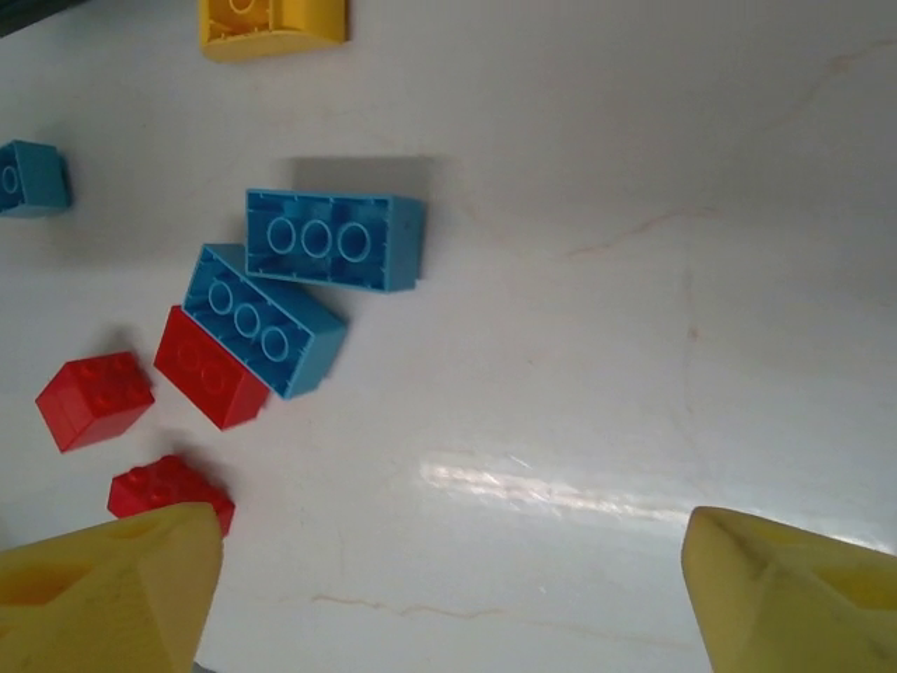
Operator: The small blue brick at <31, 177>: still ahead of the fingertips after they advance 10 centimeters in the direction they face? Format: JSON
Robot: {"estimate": true}
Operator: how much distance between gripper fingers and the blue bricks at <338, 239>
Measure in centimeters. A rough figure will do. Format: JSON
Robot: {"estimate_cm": 12}
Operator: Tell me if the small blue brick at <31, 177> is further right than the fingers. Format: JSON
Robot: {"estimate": false}
